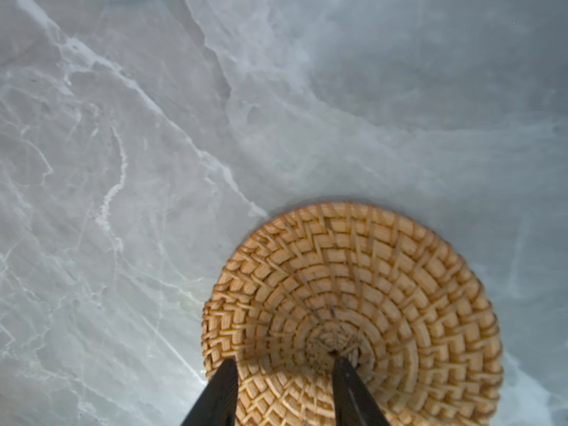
Quick one: lateral offset from the jaws to the rattan coaster near 343,279? Answer in millimeters.
right: 20

From the fingertips, how far forward (along the gripper axis) is the rattan coaster near 343,279? Answer in millimeters. Number only.
14

wrist camera vertical offset from the gripper's centerline to the rattan coaster near 343,279
Answer in millimeters.
up: 29

